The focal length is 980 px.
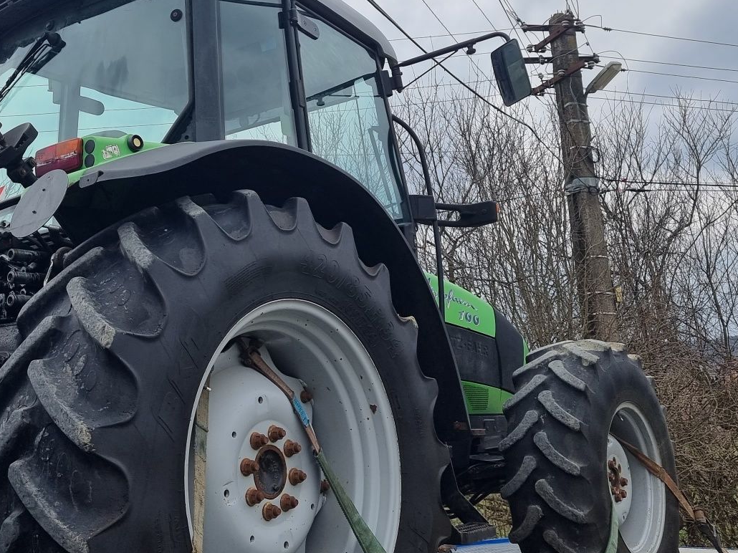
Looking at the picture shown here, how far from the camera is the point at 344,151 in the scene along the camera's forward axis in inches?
155

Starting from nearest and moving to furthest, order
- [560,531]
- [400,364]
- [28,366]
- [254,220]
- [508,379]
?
[28,366], [254,220], [400,364], [560,531], [508,379]

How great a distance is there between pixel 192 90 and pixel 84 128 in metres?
0.54

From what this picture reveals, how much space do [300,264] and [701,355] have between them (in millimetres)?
12545

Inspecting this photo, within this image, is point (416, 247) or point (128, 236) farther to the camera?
point (416, 247)

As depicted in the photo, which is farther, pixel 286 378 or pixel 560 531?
pixel 560 531

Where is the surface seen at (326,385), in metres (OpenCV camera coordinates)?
(-0.12, 0.30, 2.80)

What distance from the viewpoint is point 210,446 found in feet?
7.77

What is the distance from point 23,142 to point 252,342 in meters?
0.79

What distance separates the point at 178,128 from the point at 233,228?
75 cm

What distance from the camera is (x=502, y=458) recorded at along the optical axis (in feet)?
12.8

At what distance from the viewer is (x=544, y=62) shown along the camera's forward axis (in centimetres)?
1202

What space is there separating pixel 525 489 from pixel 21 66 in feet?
7.92

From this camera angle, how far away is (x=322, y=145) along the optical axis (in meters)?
3.72

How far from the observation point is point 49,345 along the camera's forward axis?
2004 mm

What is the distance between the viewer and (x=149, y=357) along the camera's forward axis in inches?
79.8

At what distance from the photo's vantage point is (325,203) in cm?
313

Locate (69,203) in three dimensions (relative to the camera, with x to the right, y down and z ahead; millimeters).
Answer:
(-743, -179, 2369)

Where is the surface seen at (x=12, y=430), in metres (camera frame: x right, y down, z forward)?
(-0.70, 0.31, 1.91)

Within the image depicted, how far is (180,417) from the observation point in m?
2.07

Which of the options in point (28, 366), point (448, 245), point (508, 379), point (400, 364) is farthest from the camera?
point (448, 245)

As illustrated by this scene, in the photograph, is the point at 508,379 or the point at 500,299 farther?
the point at 500,299

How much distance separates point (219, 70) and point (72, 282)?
1.16 metres
